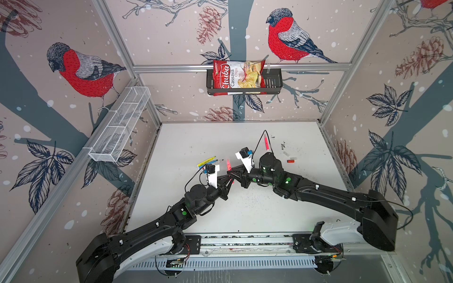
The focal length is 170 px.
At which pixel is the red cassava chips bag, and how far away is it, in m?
(226, 74), 0.891 m
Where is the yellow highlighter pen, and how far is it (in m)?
(210, 159), 1.024 m
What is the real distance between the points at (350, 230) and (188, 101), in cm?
105.0
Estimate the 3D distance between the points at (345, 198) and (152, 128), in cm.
119.0
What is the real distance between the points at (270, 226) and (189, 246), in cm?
38.2
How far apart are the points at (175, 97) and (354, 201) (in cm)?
105.6
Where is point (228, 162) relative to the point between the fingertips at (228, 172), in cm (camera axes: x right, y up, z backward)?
0.1, 4.6, 2.5
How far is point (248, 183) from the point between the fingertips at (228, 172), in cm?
10.4
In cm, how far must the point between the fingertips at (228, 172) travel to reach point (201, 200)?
19.5
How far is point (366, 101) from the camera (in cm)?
84.0
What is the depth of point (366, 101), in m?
0.845
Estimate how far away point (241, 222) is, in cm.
83.5
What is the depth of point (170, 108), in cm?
119.2
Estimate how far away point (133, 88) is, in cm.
91.8
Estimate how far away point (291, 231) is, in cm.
80.3
